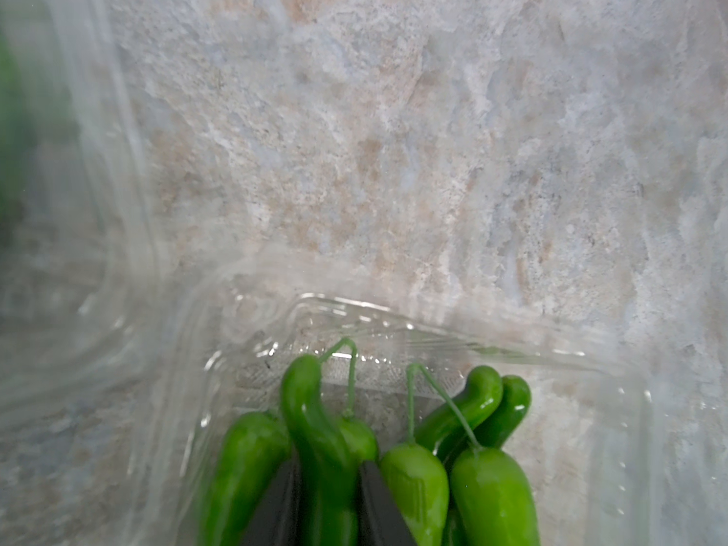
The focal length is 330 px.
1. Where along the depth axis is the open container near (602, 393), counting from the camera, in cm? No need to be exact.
17 cm.
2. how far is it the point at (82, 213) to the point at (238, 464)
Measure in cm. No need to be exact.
8 cm.
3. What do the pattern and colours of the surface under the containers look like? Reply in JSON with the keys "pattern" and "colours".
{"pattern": "mottled, stone-like", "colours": ["grey", "white", "brown"]}
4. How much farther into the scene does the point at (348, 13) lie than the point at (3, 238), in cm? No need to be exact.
5 cm.
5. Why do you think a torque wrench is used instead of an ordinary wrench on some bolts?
A torque wrench lets you tighten a bolt to a set torque, so it is neither too loose nor too tight.
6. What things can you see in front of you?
I can see green peppers in a clear plastic container, part of another clear container, a mottled stone-like surface and the dark tips of my gripper.
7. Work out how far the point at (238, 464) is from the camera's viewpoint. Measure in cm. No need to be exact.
8 cm.
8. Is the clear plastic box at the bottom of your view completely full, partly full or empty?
It is partly full, with some clear space left on its right side.
